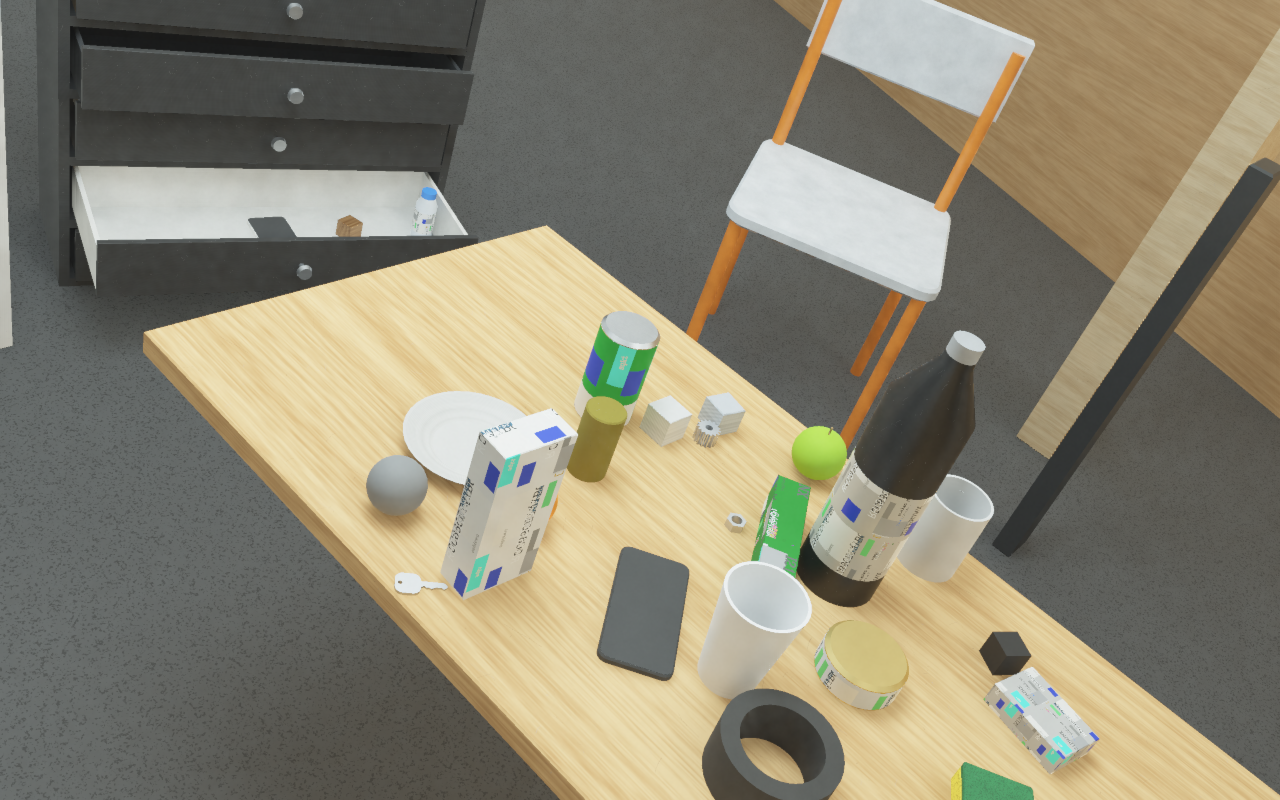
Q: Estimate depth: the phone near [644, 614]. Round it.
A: 1.1 m
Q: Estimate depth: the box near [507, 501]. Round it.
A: 1.0 m
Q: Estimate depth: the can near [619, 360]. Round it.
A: 1.2 m
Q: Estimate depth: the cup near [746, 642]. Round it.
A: 1.0 m
